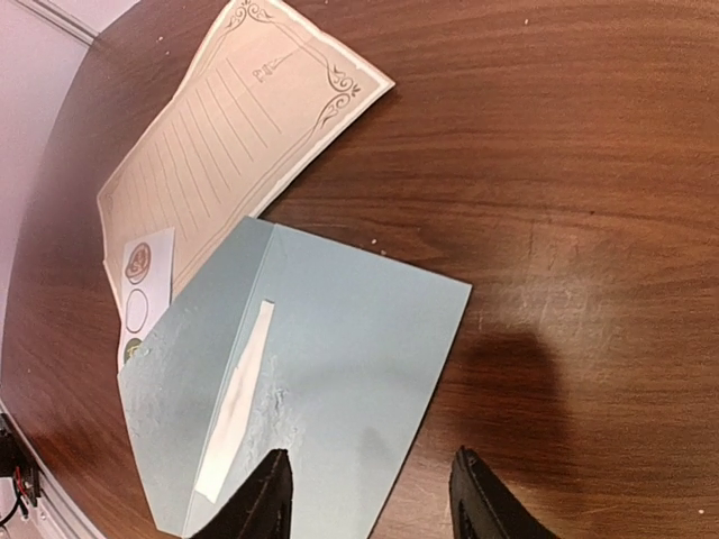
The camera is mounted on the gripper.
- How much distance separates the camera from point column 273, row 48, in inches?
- 9.4 inches
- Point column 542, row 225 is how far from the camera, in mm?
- 146 millimeters
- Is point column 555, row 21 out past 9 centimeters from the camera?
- yes
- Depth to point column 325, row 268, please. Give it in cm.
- 18.4 centimeters
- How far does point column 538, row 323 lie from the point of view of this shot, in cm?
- 13.9 centimeters
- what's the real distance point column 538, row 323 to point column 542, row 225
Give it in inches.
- 1.6 inches
